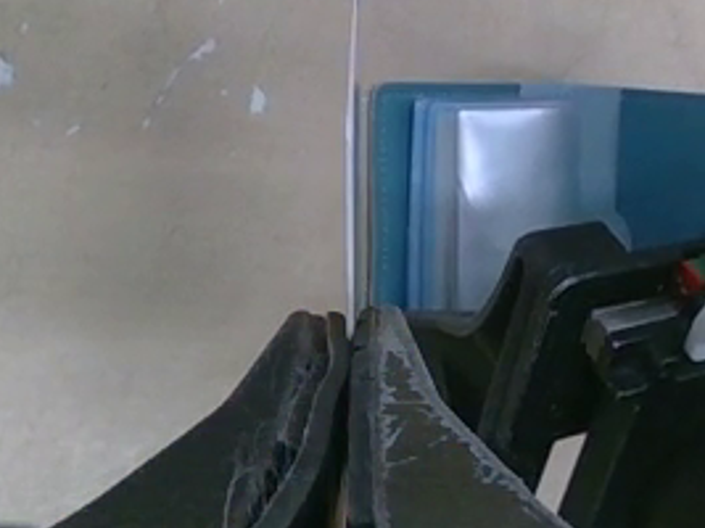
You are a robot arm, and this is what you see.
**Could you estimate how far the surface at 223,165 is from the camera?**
about 31.4 cm

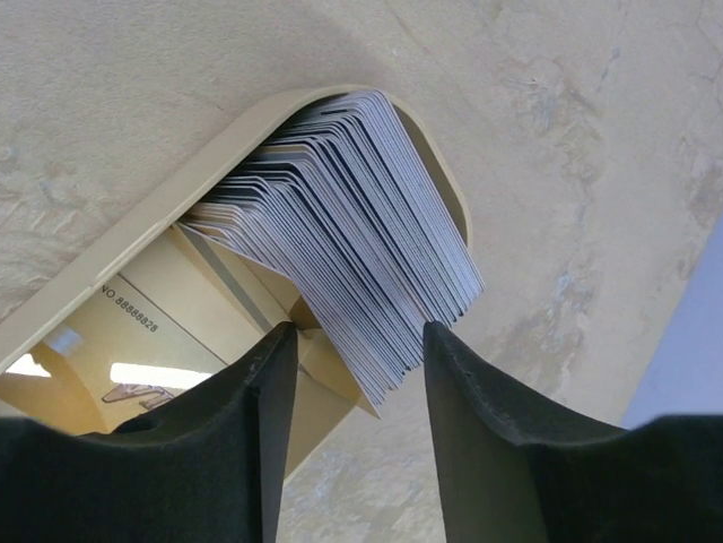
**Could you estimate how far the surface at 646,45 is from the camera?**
about 27.5 cm

